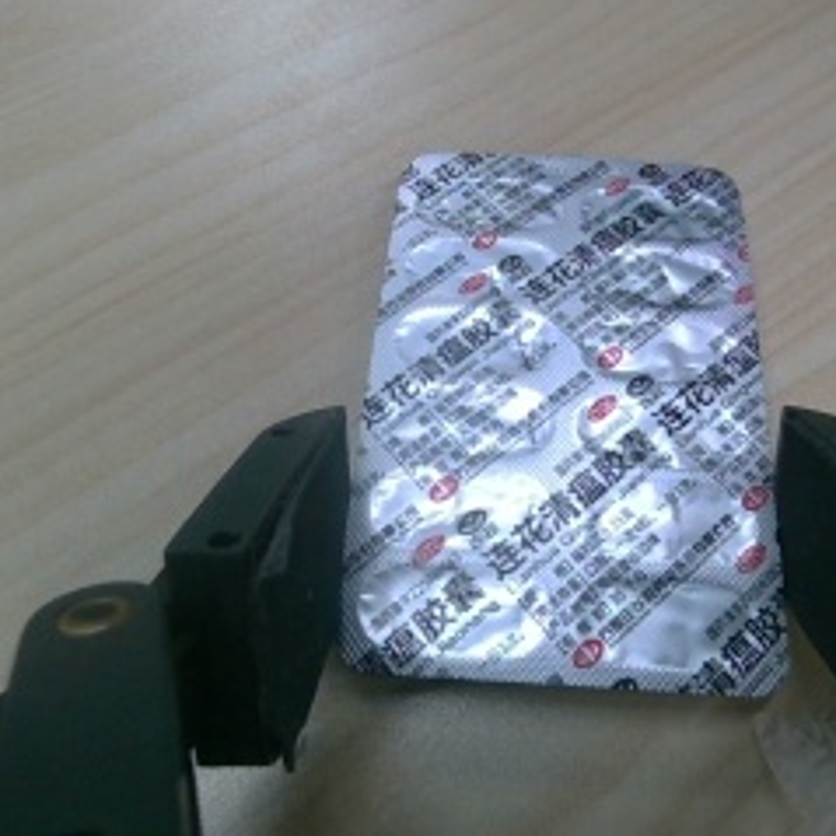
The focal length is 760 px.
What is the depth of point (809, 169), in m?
0.138
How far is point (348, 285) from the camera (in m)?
0.127
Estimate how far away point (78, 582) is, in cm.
10.5
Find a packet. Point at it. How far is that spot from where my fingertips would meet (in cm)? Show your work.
Where the fingertips would meet: pixel (554, 467), depth ≈ 11.4 cm
Packet: pixel (564, 547), depth ≈ 8.8 cm
Forward = object depth - fingertip depth = 8.8 - 11.4 = -2.6 cm
Right of the fingertips ≈ -0.1 cm
Down from the fingertips ≈ 0.8 cm
Distance = √(forward² + right² + down²) = √((-2.6)² + (-0.1)² + 0.8²) = 2.7 cm
